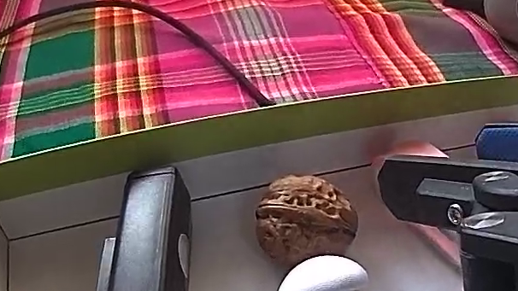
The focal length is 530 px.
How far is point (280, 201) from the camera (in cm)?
15.1
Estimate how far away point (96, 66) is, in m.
0.222
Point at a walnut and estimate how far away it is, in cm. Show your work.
Pixel: (304, 218)
Edge pixels: (255, 229), (352, 206)
Apparent span = sqrt((352 - 255)^2 + (229 - 206)^2) = 100 px
Physical span ≈ 2.9 cm
Depth = focal length * physical span / apparent span = 530 * 2.9 / 100 = 15.4 cm
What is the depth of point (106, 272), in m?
0.131
